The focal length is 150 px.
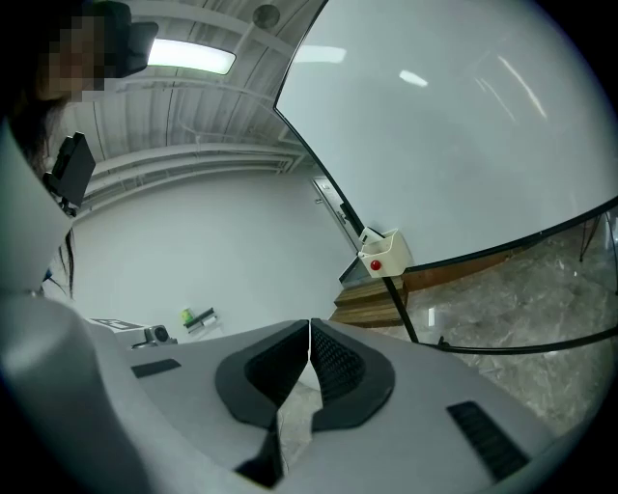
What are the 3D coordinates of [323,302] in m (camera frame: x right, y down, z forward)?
(0.200, 0.821, 2.024)

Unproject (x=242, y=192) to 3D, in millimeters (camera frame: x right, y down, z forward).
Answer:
(-987, -786, 1955)

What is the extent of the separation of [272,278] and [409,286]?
1672 mm

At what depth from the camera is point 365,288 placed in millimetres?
1943

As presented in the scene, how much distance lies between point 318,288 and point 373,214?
175.9 cm

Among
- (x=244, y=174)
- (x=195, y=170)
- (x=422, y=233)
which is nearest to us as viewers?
(x=422, y=233)

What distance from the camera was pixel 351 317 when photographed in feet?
5.467

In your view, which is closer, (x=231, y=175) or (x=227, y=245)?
(x=227, y=245)

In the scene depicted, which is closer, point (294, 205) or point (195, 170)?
point (195, 170)

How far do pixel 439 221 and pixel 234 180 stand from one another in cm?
238.4

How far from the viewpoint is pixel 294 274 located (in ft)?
6.326

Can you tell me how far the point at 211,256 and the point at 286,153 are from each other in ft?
6.529

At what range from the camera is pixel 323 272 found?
88.63 inches

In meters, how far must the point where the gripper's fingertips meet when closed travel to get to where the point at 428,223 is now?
0.432

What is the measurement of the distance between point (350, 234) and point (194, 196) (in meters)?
2.896

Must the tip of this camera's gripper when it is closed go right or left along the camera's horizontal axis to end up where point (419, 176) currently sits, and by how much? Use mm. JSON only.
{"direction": "right", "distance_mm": 295}

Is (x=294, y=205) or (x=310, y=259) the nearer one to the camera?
(x=310, y=259)

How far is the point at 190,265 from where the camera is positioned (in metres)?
1.222

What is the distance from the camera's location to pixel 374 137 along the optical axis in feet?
1.128

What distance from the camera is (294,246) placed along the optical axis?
2.120 metres

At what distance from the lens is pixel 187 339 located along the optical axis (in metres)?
0.929

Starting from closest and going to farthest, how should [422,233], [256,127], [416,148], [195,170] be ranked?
[416,148] → [422,233] → [195,170] → [256,127]

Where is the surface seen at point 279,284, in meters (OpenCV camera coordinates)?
(-0.379, 0.474, 1.749)

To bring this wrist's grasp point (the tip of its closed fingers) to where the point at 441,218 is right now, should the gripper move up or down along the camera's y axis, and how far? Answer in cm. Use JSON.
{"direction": "up", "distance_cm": 12.7}

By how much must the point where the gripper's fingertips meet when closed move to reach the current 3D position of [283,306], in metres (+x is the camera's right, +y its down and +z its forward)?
(-0.313, 0.673, 1.549)

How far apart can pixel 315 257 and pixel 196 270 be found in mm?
1611

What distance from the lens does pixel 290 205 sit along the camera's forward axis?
241.6 centimetres
